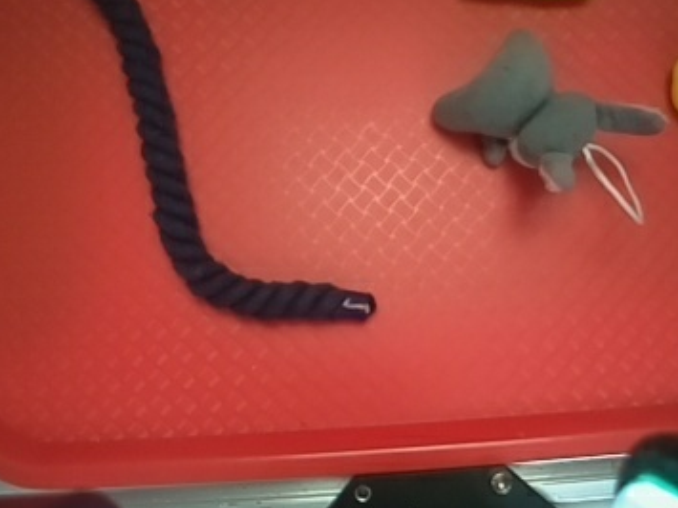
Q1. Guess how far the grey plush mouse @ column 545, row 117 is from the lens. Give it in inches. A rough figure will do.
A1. 10 in

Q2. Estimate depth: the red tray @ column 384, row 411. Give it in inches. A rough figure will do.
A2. 11 in

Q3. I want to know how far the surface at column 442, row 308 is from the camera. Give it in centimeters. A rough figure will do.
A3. 29 cm

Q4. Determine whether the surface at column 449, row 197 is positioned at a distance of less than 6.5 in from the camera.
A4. No

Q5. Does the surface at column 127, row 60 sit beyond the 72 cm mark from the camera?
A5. No

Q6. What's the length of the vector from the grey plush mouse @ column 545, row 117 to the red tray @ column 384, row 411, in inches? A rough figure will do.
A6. 6 in

